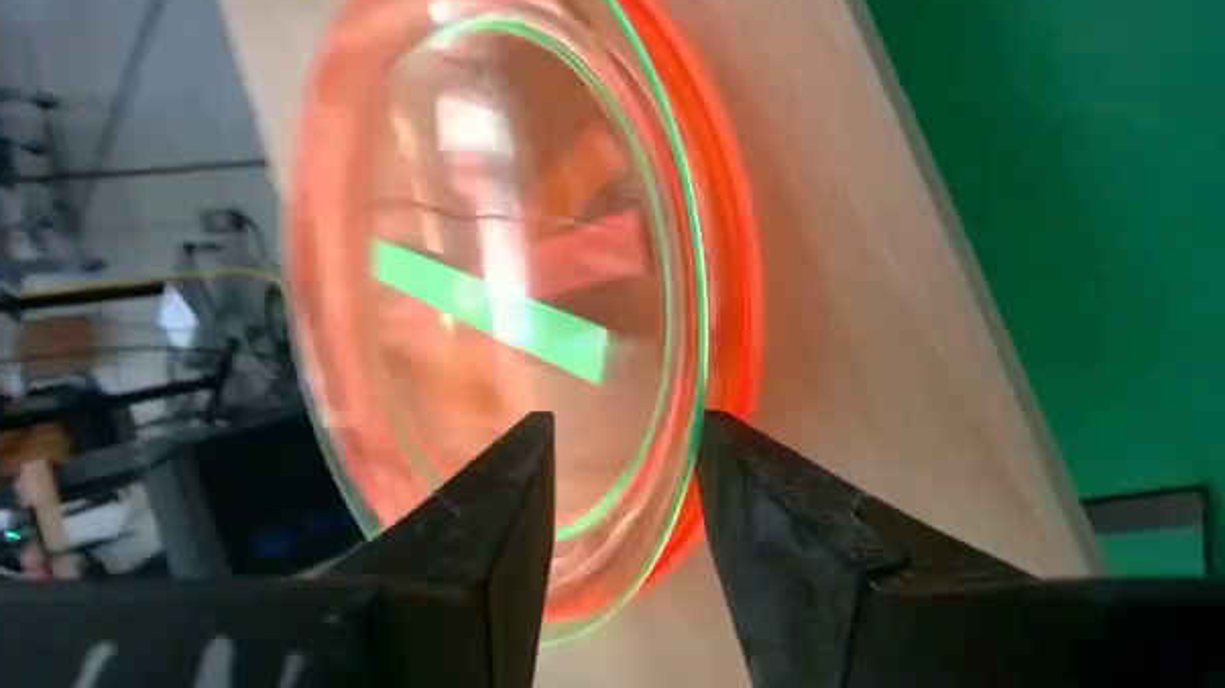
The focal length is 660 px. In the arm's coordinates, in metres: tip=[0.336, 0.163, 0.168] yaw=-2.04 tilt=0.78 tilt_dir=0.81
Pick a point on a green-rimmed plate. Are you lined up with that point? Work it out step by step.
Green-rimmed plate: at (513, 198)
Spot straight below the gripper: (692, 423)
Offset right in the picture ≈ -0.056 m
Offset up in the picture ≈ 0.042 m
Picture right, in the arm's axes = (cos(yaw), sin(yaw)) = (cos(-2.04), sin(-2.04)) = (-0.452, -0.892)
Picture up, in the arm's axes = (-sin(yaw), cos(yaw)) = (0.892, -0.452)
Move = offset right × picture right + offset up × picture up = -0.056 × (-0.452, -0.892) + 0.042 × (0.892, -0.452) = (0.063, 0.031) m
Target = tip + move = (0.336, 0.163) + (0.063, 0.031) = (0.399, 0.194) m
Distance to move = √(0.063² + 0.031²) = 0.070 m
Lined up (within 0.02 m)? 0.070 ≥ 0.02, so no
